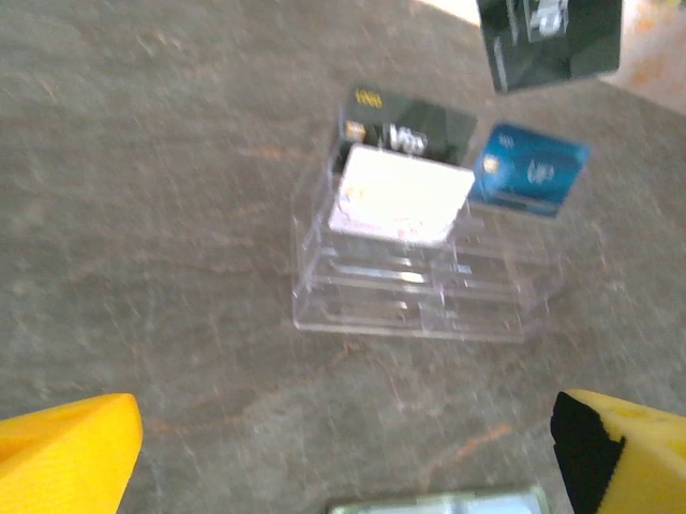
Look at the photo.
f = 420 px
The alignment correction needed for the black card near (541, 42) in the tool frame is 8.9 centimetres to the right and 7.8 centimetres up.
Relative to my fingers, the blue card near (527, 170) is on my right.
The black card near (541, 42) sits 18.8 centimetres from the camera.
Along where the gripper points, the separation between its tips and the blue card near (527, 170) is 22.3 centimetres.
